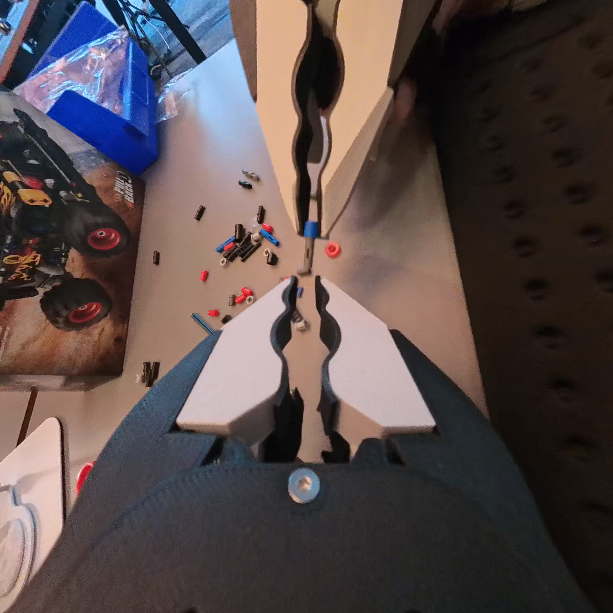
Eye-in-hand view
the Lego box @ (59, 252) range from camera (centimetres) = 24.4
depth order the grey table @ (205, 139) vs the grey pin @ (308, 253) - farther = grey table
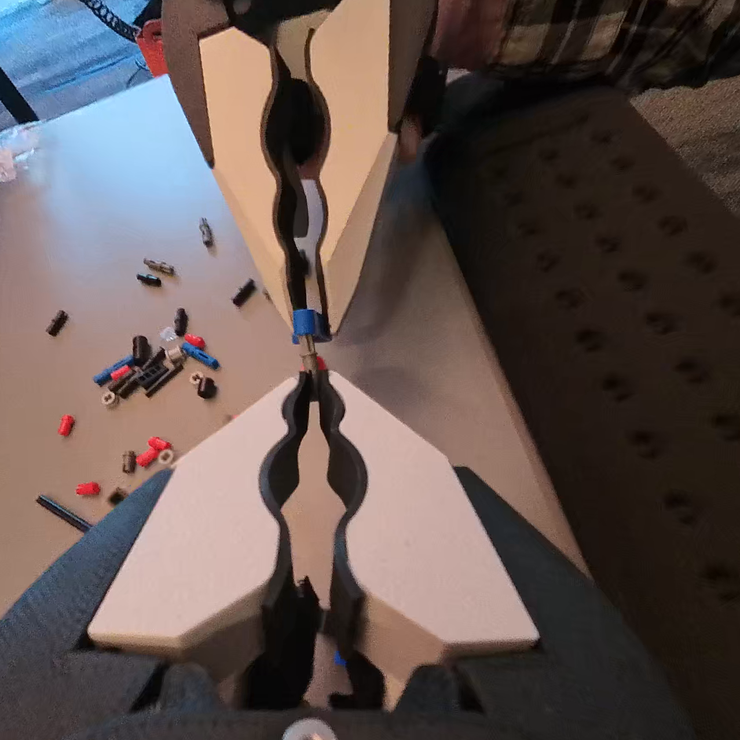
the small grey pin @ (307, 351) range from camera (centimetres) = 15.3
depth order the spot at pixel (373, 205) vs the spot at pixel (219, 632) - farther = spot at pixel (373, 205)
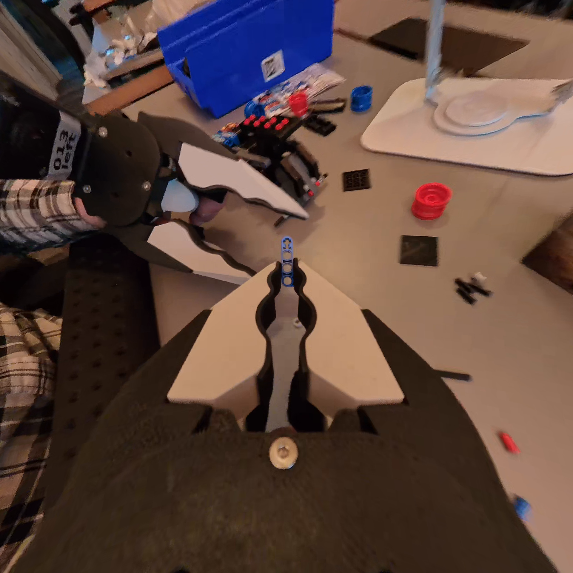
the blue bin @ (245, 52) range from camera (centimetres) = 39.4
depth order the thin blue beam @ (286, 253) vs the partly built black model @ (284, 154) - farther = partly built black model
